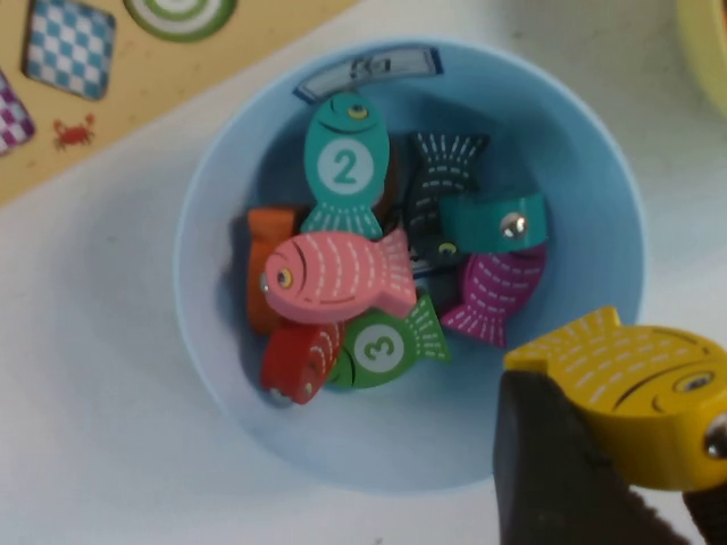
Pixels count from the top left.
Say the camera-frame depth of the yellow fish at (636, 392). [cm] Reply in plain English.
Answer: The yellow fish at (636, 392) has a depth from the camera of 9.8 cm.
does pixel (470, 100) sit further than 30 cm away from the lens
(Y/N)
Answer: N
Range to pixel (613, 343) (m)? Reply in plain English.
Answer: Along the camera's viewing axis, pixel (613, 343) is 0.114 m out.
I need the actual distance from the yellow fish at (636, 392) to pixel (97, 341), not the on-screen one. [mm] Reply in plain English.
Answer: A straight line from the yellow fish at (636, 392) to pixel (97, 341) would be 181 mm long.
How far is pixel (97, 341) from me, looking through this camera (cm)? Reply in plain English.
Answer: Seen from the camera, pixel (97, 341) lies at a depth of 22.8 cm.
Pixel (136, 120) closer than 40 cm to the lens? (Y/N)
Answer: Y
